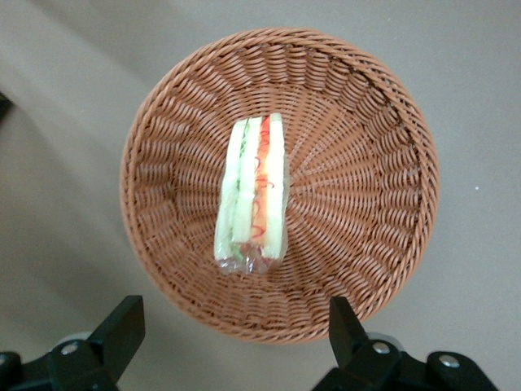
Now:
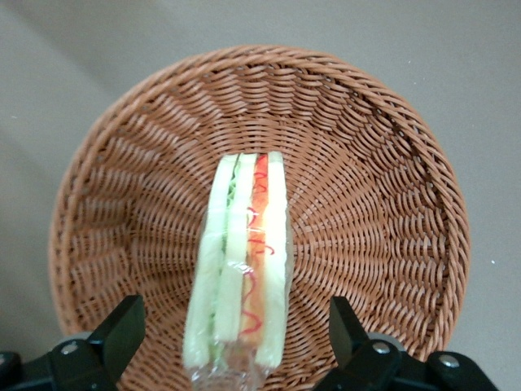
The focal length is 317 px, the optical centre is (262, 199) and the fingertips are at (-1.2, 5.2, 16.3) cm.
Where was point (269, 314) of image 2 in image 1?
[270, 225]
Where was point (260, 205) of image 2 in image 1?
[263, 154]
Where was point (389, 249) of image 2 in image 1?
[380, 184]
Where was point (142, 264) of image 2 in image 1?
[186, 211]
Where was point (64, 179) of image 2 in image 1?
[124, 151]
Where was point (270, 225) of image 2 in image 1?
[271, 167]
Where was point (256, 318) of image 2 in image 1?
[261, 228]
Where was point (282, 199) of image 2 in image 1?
[280, 148]
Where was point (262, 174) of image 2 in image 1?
[266, 132]
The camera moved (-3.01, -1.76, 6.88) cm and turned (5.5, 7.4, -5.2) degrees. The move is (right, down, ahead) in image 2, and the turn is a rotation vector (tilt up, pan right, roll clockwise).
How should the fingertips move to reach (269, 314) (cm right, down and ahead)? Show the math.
Match in image 1: (270, 225)
Lens distortion: small
Without the rotation = (270, 225) rotated by (-5.5, -7.4, 5.2) degrees = (225, 255)
Parallax in y = 255 − 314 = -59 px
Pixels from centre = 255 − 199 = 56 px
Depth = (focal length × move down − pixels from centre × move ahead) ÷ parallax = (317 × (-1.76) − 56 × 6.88) ÷ (-59) = (-557.92 − 385.28) ÷ (-59) = -943.2 ÷ (-59) = 16.0 cm
Right of the camera = (x − centre x) × depth ÷ focal length = (269 − 262) × 16.0 ÷ 317 = 0.4 cm
Down from the camera = (y − centre y) × depth ÷ focal length = (314 − 199) × 16.0 ÷ 317 = 5.8 cm
From the fingertips = (right, down, depth) − fingertips = (0.4, 5.8, 16.0) − (-1.2, 5.2, 16.3) = (1.6, 0.6, -0.3) cm
Would the fingertips close on that exact spot? yes
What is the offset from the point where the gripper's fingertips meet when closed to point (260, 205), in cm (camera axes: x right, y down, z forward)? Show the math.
Match in image 1: (263, 154)
Lens distortion: small
Without the rotation = (263, 154) rotated by (-5.5, -7.4, 5.2) degrees = (225, 183)
Parallax in x = 225 − 260 = -35 px
Pixels from centre = 225 − 262 = -37 px
Depth = (focal length × move right − pixels from centre × move ahead) ÷ parallax = (317 × (-3.01) − (-37) × 6.88) ÷ (-35) = (-954.17 − (-254.56)) ÷ (-35) = -699.61 ÷ (-35) = 20.0 cm
Right of the camera = (x − centre x) × depth ÷ focal length = (260 − 262) × 20.0 ÷ 317 = -0.1 cm
Down from the camera = (y − centre y) × depth ÷ focal length = (205 − 199) × 20.0 ÷ 317 = 0.4 cm
From the fingertips = (right, down, depth) − fingertips = (-0.1, 0.4, 20.0) − (-1.2, 5.2, 16.3) = (1.1, -4.8, 3.7) cm
Would the fingertips close on that exact spot? no
